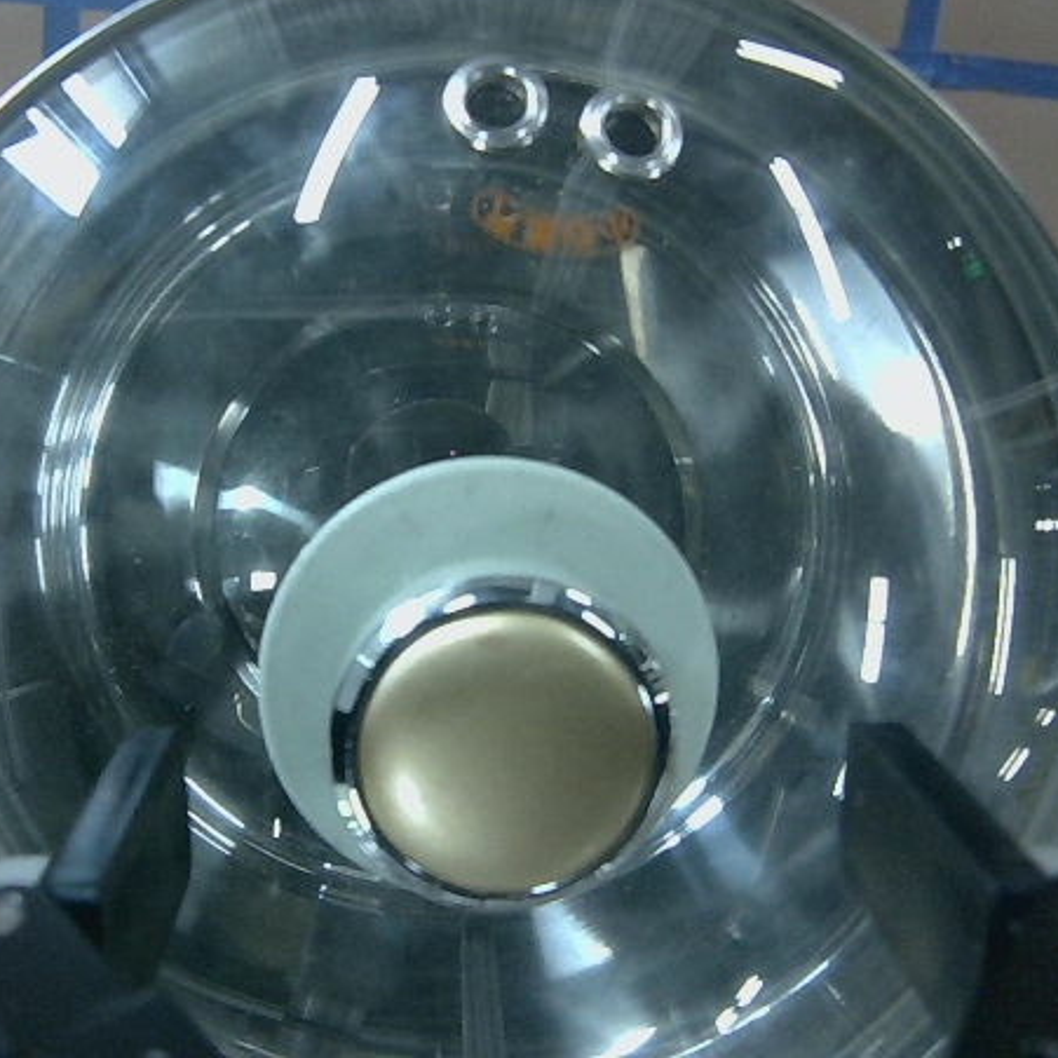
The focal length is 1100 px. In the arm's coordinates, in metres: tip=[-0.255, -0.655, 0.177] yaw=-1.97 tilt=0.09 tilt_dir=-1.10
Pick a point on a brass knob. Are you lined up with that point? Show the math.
Brass knob: pixel (503, 754)
Where the gripper would land: (511, 757)
Error right in the picture ≈ -0.003 m
Error up in the picture ≈ 0.009 m
Picture right, in the arm's axes = (cos(yaw), sin(yaw)) = (cos(-1.97), sin(-1.97)) = (-0.389, -0.921)
Picture up, in the arm's axes = (-sin(yaw), cos(yaw)) = (0.921, -0.389)
Move = error right × picture right + error up × picture up = -0.003 × (-0.389, -0.921) + 0.009 × (0.921, -0.389) = (0.009, -0.001) m
Goal = tip + move = (-0.255, -0.655) + (0.009, -0.001) = (-0.246, -0.656) m
Length of the move = √(0.009² + (-0.001)²) = 0.009 m
Lined up (within 0.02 m)? 0.009 < 0.02, so yes
